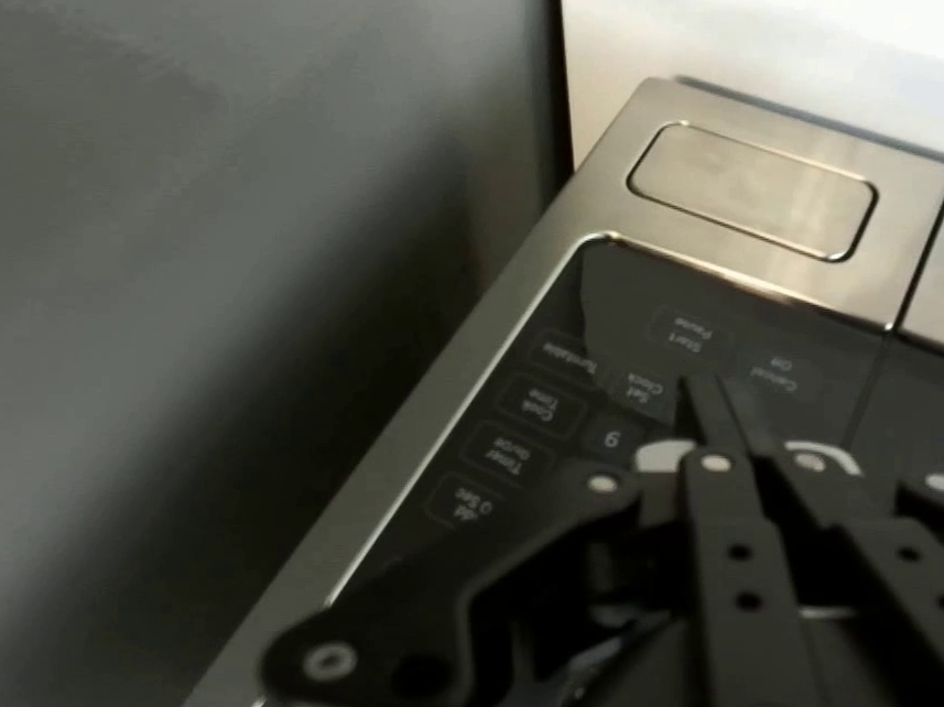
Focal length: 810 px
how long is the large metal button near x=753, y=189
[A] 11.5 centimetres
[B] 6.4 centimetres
B
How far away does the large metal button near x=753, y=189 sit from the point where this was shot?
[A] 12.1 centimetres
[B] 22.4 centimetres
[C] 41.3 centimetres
B
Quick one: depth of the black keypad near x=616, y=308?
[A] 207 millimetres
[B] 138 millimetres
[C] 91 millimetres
A
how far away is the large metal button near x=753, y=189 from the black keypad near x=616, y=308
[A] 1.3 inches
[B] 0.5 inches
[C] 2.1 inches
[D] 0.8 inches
C
